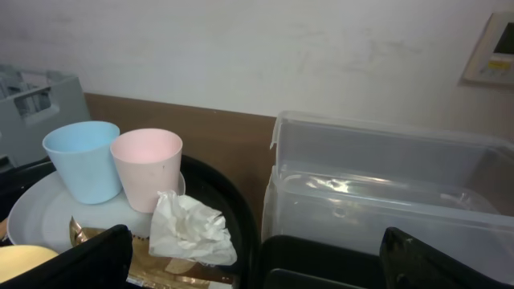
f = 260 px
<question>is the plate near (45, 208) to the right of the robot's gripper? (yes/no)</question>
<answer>no</answer>
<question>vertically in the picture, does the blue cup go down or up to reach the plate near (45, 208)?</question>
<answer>down</answer>
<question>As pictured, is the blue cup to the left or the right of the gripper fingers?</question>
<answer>left</answer>
